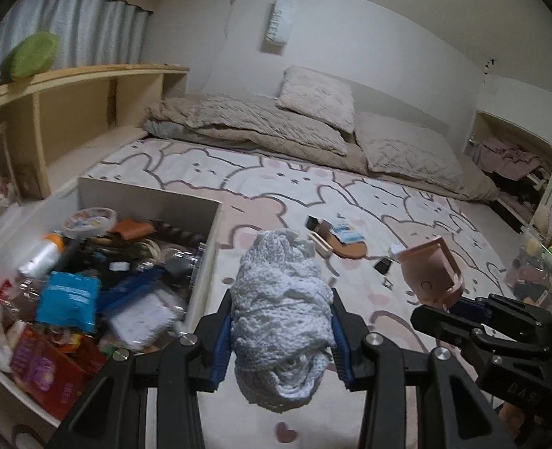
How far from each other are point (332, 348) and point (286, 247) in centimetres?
4.9

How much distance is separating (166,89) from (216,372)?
1432 millimetres

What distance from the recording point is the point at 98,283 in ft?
0.624

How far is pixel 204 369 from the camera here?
0.065 m

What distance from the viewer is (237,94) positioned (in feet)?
3.797

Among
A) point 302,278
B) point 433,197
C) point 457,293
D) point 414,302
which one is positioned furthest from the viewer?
point 433,197

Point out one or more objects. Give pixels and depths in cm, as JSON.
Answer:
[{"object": "rolled white knitted cloth", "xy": [282, 291], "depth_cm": 8.7}, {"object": "folded blanket", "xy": [282, 126], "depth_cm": 88.7}, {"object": "open white box", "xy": [205, 268], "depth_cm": 22.7}]

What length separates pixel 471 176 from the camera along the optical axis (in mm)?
1025

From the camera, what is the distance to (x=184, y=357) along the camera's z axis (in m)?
0.065

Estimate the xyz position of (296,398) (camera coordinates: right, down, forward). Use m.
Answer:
(0.008, 0.064, 0.070)

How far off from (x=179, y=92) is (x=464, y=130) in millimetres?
1944

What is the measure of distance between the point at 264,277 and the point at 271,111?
959mm

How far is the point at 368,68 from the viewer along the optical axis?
1.054 meters

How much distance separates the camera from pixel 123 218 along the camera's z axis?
0.310 metres

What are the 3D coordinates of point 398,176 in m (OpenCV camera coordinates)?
(0.560, -0.224, 0.963)

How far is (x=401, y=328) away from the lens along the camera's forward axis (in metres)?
0.315

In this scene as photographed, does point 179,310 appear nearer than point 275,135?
Yes

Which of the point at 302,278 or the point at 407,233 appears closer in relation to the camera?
the point at 302,278
